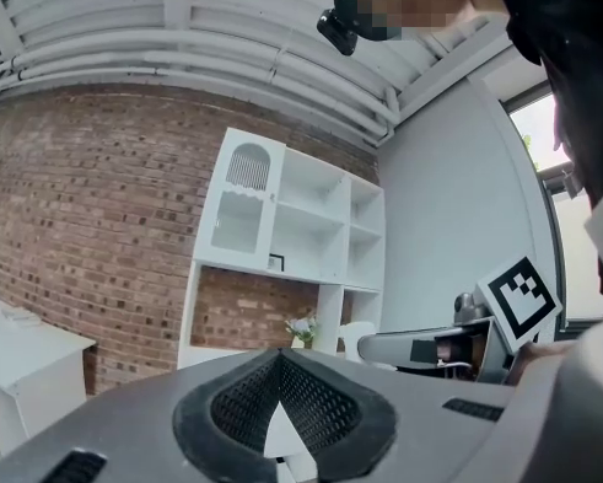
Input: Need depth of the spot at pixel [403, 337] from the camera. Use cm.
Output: 14.5 centimeters from the camera.
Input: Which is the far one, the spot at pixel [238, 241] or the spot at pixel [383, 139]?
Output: The spot at pixel [383, 139] sits farther back.
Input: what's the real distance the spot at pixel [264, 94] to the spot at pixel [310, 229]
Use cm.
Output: Best guess: 106.7 centimeters.
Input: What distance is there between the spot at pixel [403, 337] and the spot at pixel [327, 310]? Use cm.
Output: 86.9 centimeters or so.
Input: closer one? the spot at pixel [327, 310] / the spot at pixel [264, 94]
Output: The spot at pixel [327, 310] is nearer.
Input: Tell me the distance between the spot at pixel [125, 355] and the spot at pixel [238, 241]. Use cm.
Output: They're about 90.1 centimeters apart.
